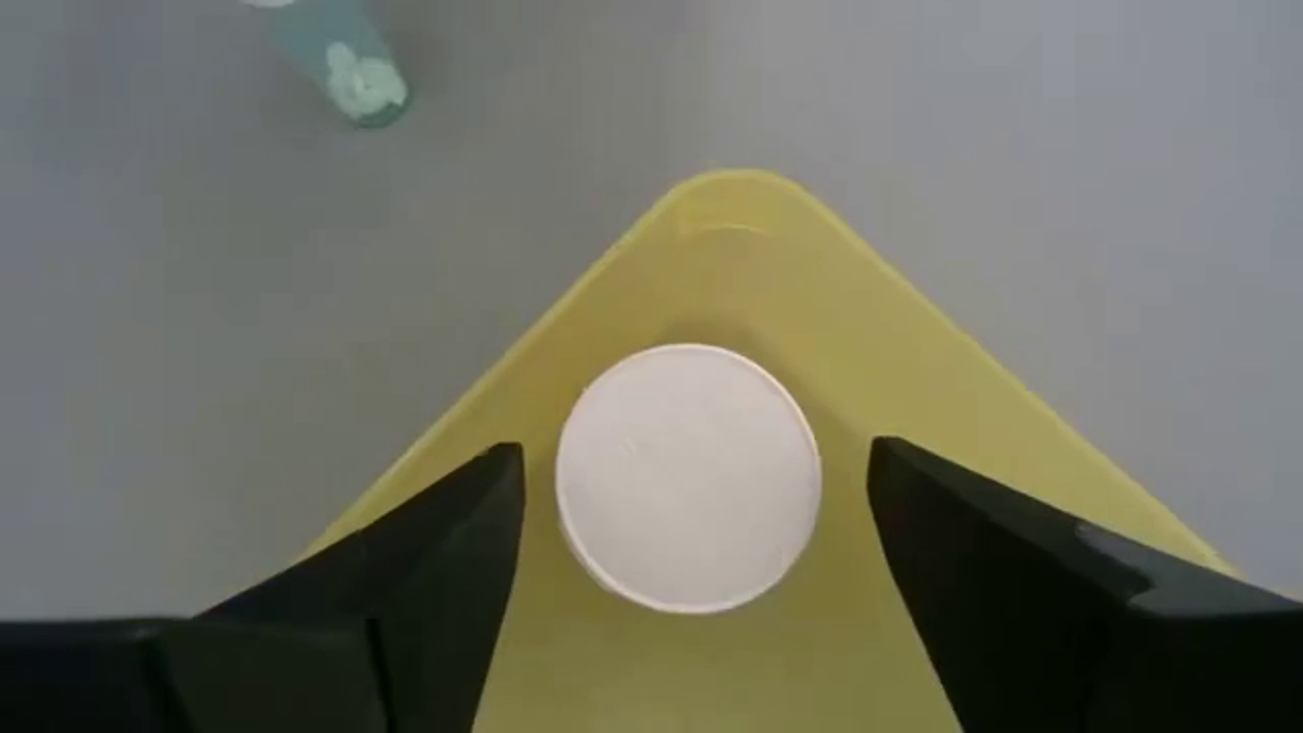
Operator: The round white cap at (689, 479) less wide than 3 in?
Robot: Yep.
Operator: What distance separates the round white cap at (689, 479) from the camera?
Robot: 5 in.
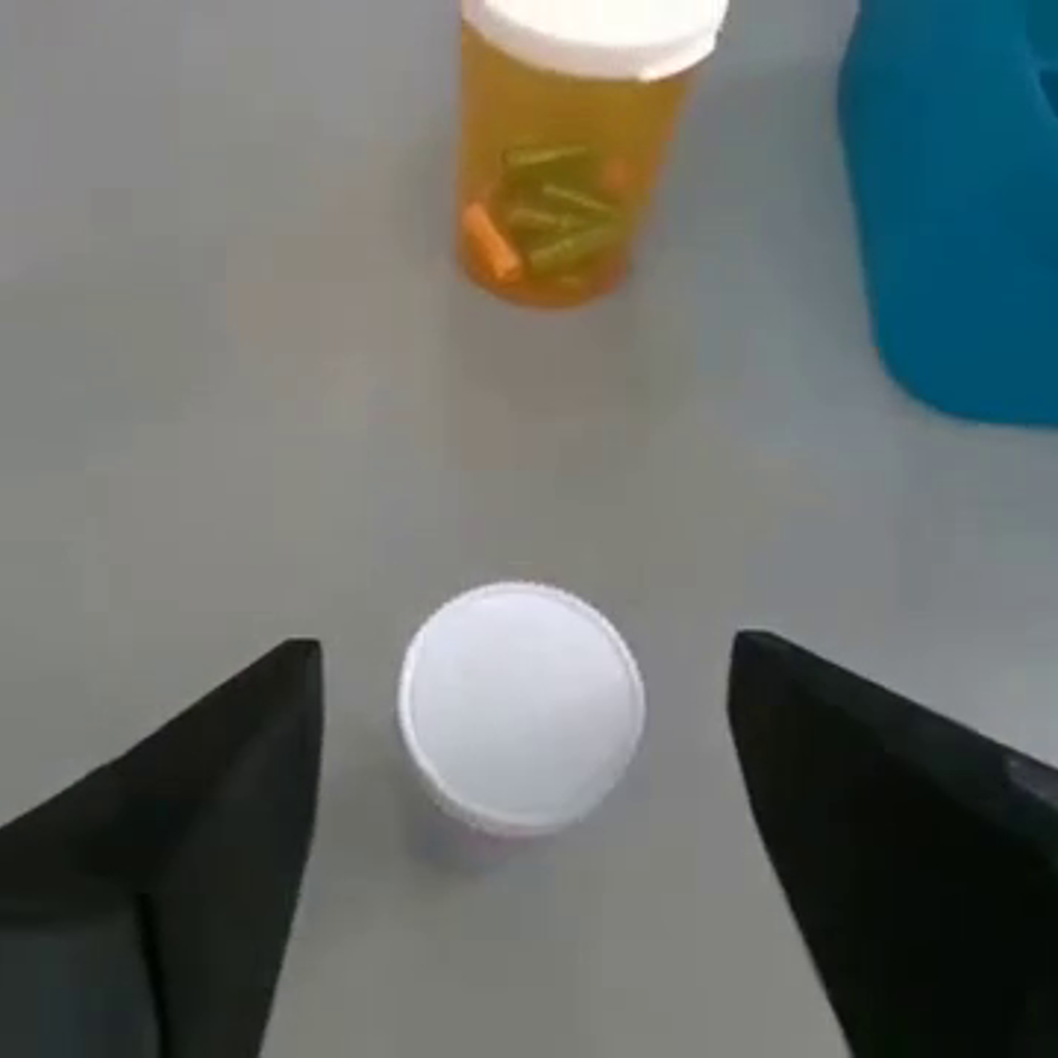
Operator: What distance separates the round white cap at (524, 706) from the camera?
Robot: 4 in.
